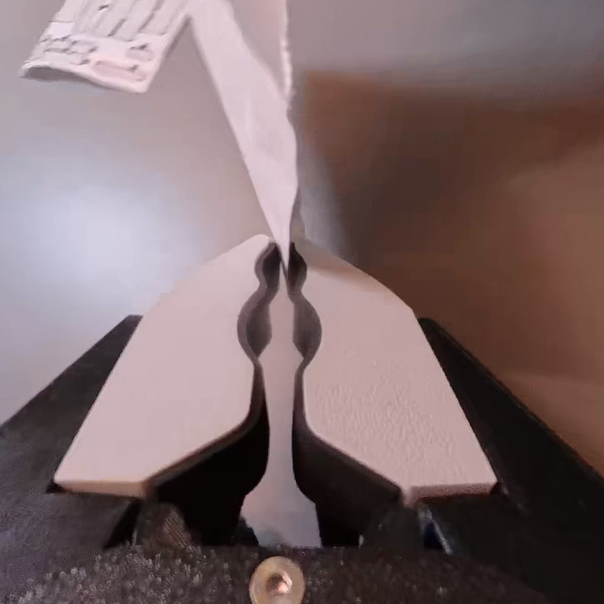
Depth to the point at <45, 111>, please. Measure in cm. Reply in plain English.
Along the camera's viewing axis, the point at <45, 111> is 25.3 cm out.
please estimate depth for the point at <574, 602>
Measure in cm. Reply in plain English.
From the viewpoint of this photo, the point at <574, 602> is 5.5 cm away.
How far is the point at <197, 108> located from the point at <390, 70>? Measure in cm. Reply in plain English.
A straight line from the point at <197, 108> to the point at <390, 70> would be 9.6 cm long.
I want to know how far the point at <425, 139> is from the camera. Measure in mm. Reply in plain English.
In this image, the depth of the point at <425, 139> is roughly 182 mm.
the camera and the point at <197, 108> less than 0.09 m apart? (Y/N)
N
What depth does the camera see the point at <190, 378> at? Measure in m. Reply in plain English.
The z-distance from the camera to the point at <190, 378> is 0.080 m.
